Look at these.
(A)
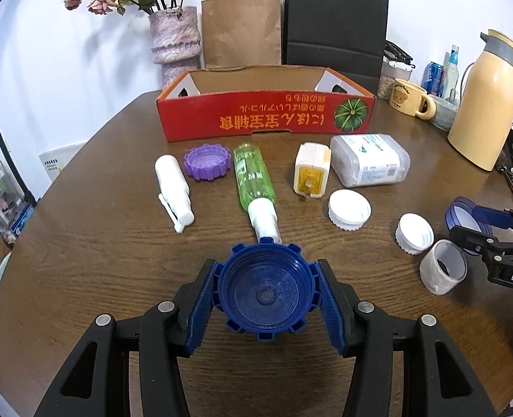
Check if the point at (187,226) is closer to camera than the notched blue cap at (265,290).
Nope.
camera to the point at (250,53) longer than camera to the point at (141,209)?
Yep.
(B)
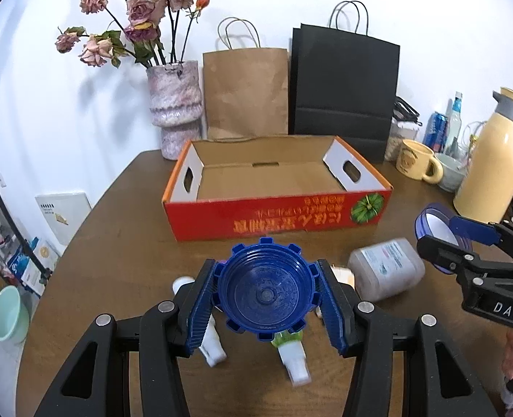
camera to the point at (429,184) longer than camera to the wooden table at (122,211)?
Yep.
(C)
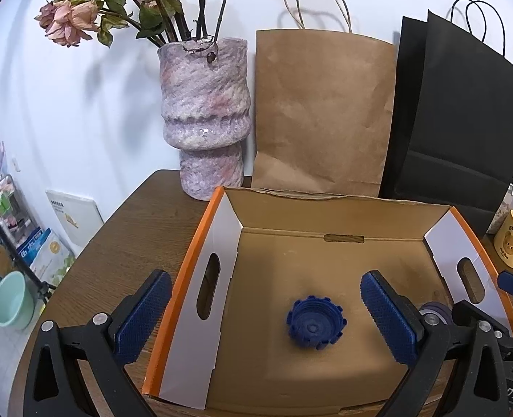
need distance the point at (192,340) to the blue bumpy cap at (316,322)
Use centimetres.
11.4
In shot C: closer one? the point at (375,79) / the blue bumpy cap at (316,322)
blue bumpy cap at (316,322)
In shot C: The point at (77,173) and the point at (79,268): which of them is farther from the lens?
point at (77,173)
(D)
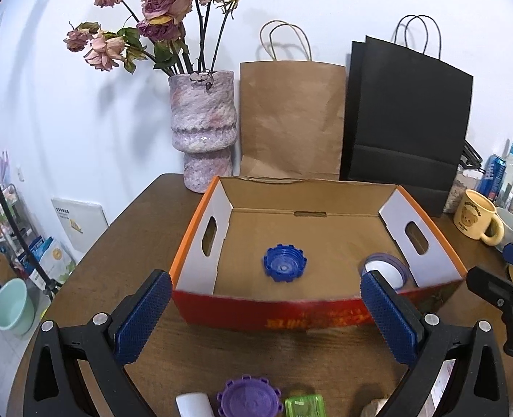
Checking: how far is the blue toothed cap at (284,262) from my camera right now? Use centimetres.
27.4
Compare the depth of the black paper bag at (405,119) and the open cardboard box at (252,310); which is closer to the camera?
open cardboard box
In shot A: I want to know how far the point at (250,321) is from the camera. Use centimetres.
10.0
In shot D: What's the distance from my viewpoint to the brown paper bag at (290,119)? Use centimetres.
38.8
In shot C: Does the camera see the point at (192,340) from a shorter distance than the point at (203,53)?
Yep.
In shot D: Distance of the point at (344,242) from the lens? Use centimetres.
32.7
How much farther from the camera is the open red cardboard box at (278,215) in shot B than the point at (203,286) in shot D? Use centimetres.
6.0
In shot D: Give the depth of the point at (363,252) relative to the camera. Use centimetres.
30.5
